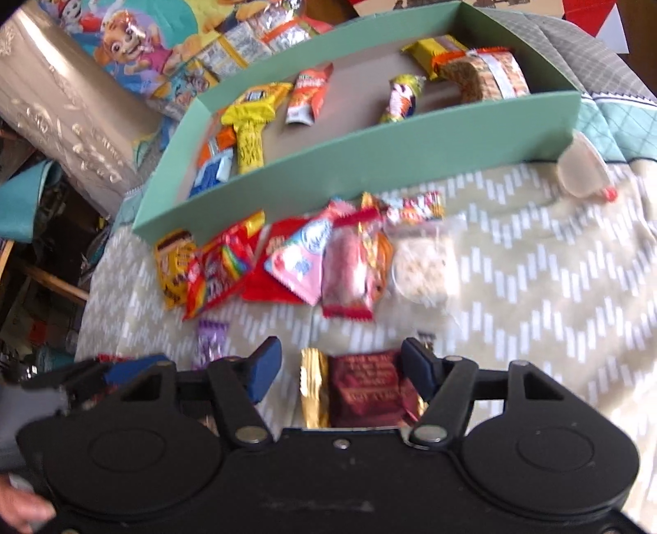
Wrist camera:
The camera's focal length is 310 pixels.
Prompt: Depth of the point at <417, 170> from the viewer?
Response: The distance between the lens and the point at <417, 170> is 19.9 centimeters.

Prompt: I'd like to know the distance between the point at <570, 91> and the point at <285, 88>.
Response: The point at <570, 91> and the point at <285, 88> sit about 31.4 centimeters from each other.

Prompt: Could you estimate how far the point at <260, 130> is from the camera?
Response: The range from the camera to the point at <260, 130> is 31.0 centimeters.

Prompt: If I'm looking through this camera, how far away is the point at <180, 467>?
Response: From the viewpoint of this photo, the point at <180, 467> is 4.2 centimeters away.

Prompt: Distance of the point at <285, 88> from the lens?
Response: The distance between the camera and the point at <285, 88> comes out to 32.8 centimeters.

